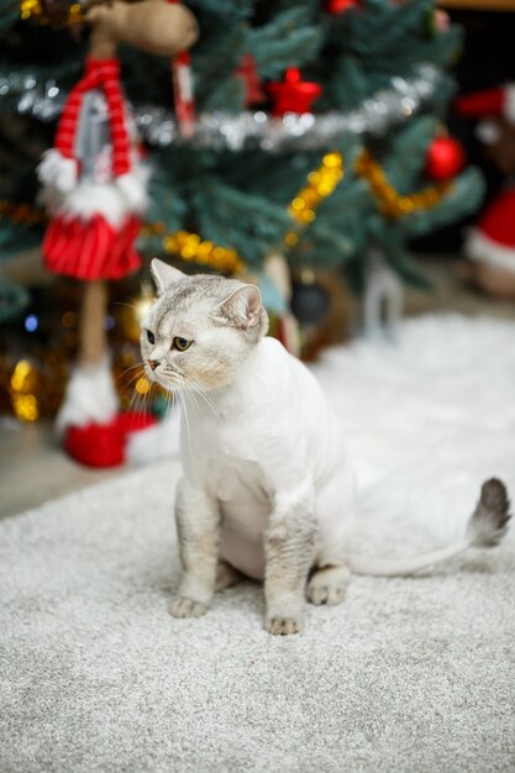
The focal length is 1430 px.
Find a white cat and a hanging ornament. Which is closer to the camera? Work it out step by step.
White cat: at (263, 456), depth ≈ 125.1 cm
Hanging ornament: at (309, 299), depth ≈ 185.9 cm
Compare the depths: 125.1 < 185.9
Closer: white cat
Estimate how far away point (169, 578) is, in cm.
137.6
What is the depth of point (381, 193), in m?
1.909
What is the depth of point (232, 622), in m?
1.297
